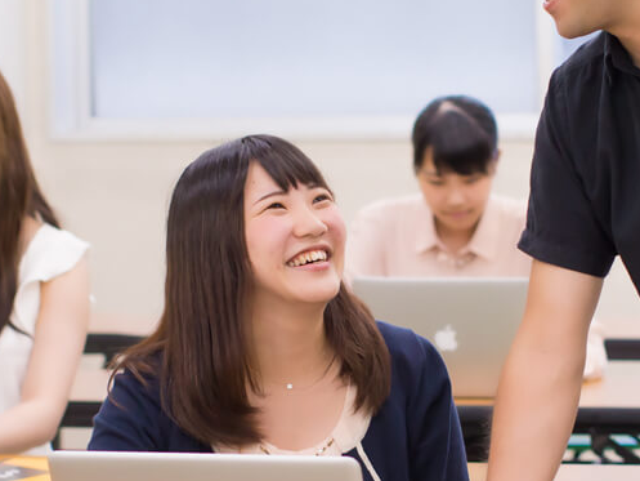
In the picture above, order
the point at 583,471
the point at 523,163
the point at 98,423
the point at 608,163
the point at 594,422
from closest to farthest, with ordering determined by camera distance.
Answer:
the point at 608,163 → the point at 98,423 → the point at 583,471 → the point at 594,422 → the point at 523,163

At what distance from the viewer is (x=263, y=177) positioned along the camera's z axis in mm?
2002

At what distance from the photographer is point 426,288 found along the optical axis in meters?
3.01

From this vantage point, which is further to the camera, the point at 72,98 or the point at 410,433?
the point at 72,98

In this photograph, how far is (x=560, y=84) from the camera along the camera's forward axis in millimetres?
1678

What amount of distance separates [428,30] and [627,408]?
239 centimetres

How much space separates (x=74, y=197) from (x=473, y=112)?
1980 mm

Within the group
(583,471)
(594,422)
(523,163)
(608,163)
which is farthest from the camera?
(523,163)

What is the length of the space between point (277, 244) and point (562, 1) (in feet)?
1.92

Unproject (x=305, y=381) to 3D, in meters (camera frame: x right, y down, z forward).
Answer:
(-0.02, 0.18, 2.02)

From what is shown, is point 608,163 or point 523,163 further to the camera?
point 523,163

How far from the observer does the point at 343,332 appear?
2017 mm

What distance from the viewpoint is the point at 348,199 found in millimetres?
5003

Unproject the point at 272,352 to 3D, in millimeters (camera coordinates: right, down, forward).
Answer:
(-62, 145, 2018)

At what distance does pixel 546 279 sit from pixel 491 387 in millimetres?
1400

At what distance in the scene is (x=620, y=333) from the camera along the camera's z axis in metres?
3.93

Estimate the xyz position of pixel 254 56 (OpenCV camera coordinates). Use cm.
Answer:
(-22, -63, 524)

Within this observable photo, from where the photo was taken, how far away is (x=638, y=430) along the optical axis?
296cm

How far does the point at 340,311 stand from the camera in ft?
6.67

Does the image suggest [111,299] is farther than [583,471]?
Yes

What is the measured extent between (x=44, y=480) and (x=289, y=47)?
9.91ft

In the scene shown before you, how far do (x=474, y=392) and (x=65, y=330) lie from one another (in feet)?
2.72

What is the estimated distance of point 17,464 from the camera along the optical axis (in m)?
2.51
